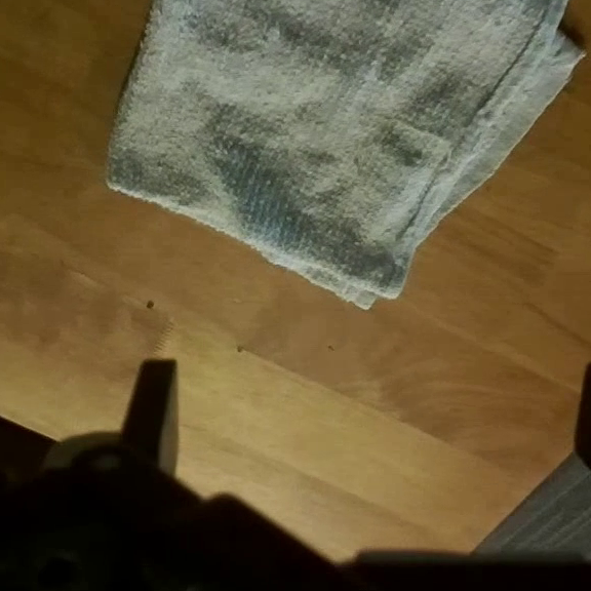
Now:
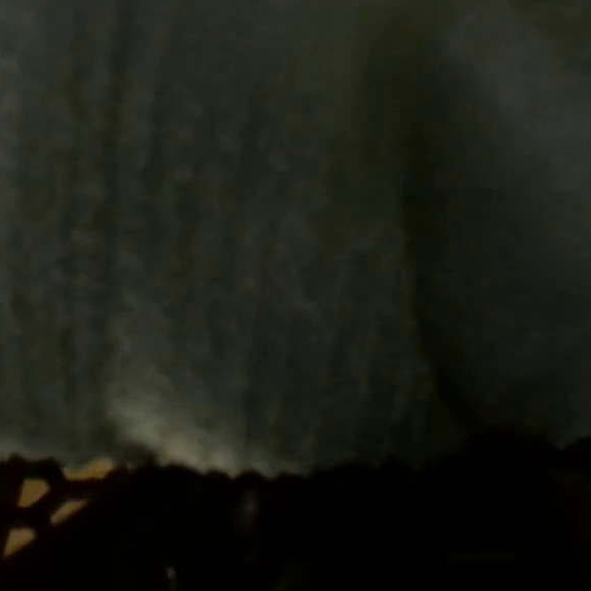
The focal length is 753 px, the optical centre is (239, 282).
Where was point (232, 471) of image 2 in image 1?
on the gripper
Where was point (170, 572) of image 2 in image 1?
on the gripper
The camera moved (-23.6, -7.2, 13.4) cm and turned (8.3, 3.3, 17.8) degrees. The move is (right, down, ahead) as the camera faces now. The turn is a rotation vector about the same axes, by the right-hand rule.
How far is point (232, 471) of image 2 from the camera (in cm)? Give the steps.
In image 1: it moves with the camera, so can't triangulate
Depth: about 11.1 cm
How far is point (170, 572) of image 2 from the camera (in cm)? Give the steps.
In image 1: it moves with the camera, so can't triangulate
Depth: about 9.9 cm
